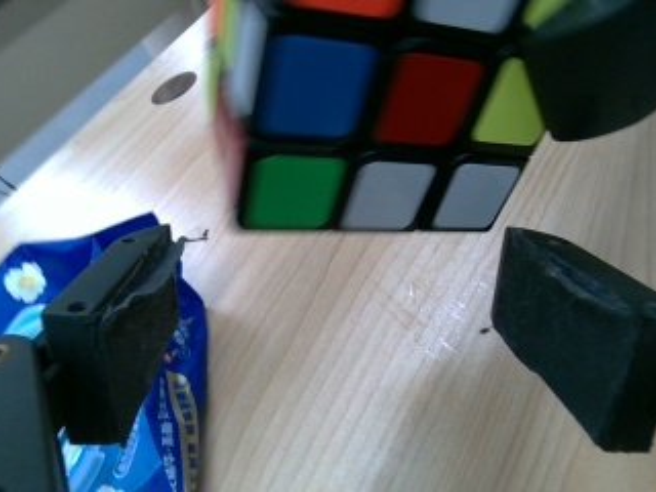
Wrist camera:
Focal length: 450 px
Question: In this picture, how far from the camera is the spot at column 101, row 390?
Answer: Depth: 6.5 centimetres.

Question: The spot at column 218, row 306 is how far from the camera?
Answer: It's 22.6 centimetres away.

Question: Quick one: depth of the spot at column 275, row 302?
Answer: 21.6 centimetres, roughly.

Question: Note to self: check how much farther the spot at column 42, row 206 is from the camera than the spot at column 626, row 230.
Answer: The spot at column 42, row 206 is farther by 17.0 centimetres.

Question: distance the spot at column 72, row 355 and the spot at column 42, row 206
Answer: About 35.7 centimetres, straight-line.

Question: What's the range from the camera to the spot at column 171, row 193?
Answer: Its depth is about 30.2 centimetres.

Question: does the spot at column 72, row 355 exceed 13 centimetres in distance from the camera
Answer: No

